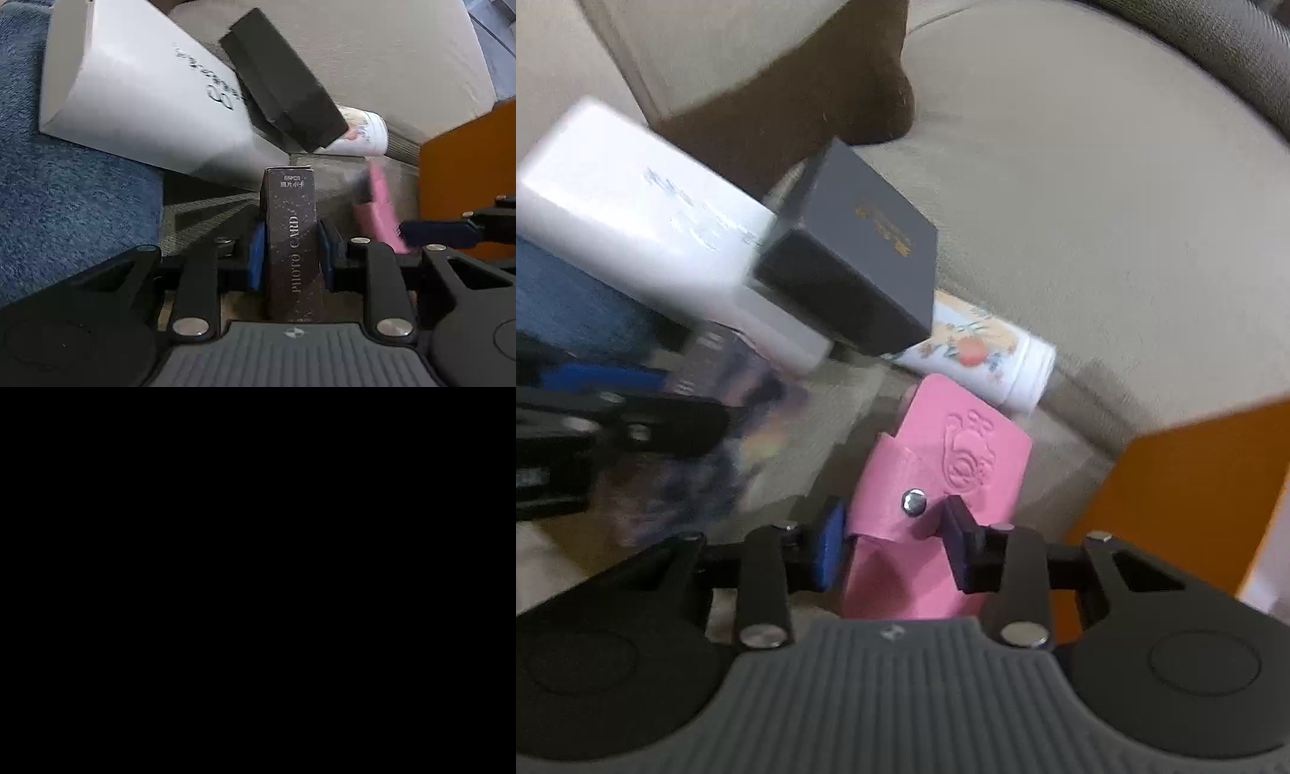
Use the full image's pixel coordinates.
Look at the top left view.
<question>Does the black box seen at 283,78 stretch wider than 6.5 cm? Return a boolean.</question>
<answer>False</answer>
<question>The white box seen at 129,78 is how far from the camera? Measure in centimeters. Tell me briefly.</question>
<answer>About 9.8 cm.</answer>
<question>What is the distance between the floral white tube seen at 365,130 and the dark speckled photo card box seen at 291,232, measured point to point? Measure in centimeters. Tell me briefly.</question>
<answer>approx 15.6 cm</answer>
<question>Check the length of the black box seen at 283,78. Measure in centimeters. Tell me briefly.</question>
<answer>It measures roughly 9.5 cm.</answer>
